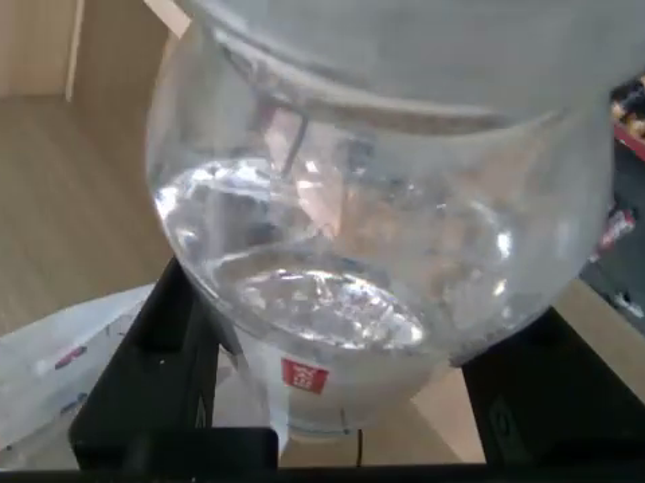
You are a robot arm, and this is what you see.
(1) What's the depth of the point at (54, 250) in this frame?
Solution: 47.3 cm
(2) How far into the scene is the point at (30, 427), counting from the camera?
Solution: 33.0 cm
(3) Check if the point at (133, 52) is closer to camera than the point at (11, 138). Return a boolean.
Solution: false
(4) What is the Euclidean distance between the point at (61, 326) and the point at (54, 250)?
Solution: 15.7 cm
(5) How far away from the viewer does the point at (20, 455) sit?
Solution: 33.1 cm
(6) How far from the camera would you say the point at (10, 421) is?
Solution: 31.4 cm
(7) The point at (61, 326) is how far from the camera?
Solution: 35.4 cm
